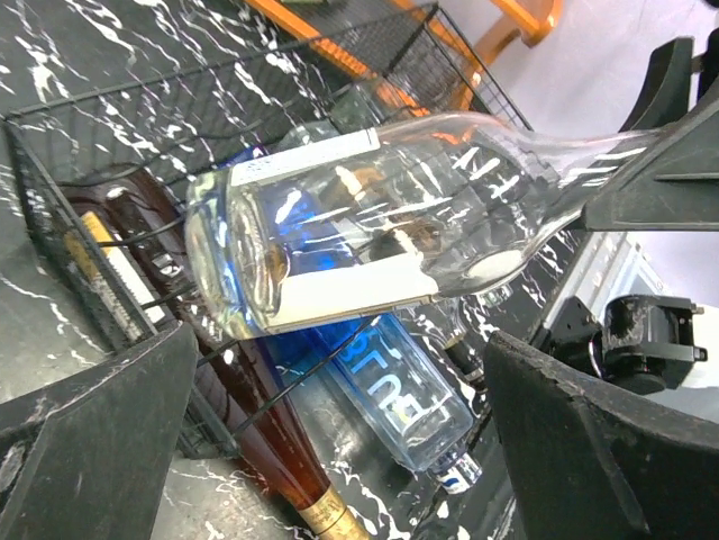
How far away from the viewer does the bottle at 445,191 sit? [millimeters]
208 mm

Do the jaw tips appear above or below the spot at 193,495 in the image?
above

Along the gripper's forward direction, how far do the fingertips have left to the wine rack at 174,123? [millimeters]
304 mm

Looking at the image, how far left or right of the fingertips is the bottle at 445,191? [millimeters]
46 mm right

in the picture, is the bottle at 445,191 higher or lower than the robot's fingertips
higher

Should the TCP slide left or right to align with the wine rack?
left

